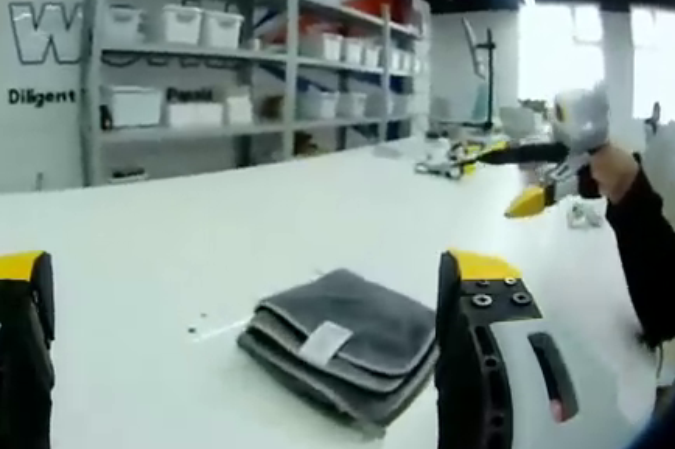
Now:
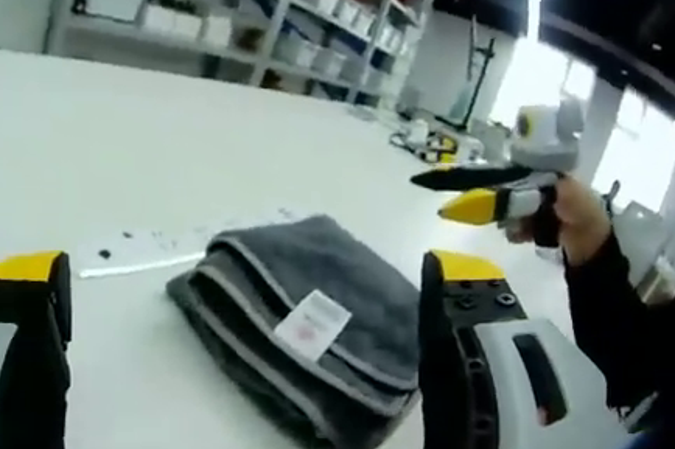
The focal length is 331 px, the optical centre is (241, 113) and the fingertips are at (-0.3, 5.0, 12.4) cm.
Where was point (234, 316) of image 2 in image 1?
[276, 348]
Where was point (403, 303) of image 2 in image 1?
[397, 315]
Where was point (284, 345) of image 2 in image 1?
[306, 359]
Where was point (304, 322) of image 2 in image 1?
[317, 342]
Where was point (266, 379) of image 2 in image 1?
[303, 382]
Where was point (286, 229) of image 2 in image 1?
[309, 286]
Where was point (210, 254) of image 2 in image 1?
[256, 314]
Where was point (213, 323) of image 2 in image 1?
[266, 355]
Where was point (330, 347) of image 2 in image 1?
[336, 354]
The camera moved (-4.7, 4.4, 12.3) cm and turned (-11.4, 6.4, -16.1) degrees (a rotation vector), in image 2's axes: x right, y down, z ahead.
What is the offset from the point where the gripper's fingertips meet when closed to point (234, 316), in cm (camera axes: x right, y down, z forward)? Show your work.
Match in image 1: (276, 348)
Lens distortion: too large to triangulate
Depth by eye: about 16.3 cm
Right of the camera: about -0.4 cm
Down from the camera: about 11.6 cm
Offset = (right, down, depth) - fingertips = (-0.4, 11.6, 16.3) - (-0.3, 5.0, 12.4) = (-0.1, 6.6, 3.9) cm
Between the fingers? no
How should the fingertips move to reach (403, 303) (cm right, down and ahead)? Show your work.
Match in image 1: (397, 315)
Lens distortion: too large to triangulate
Depth by eye: about 19.7 cm
Right of the camera: about 12.2 cm
Down from the camera: about 14.4 cm
Offset = (right, down, depth) - fingertips = (12.2, 14.4, 19.7) - (-0.3, 5.0, 12.4) = (12.5, 9.4, 7.3) cm
Between the fingers? no
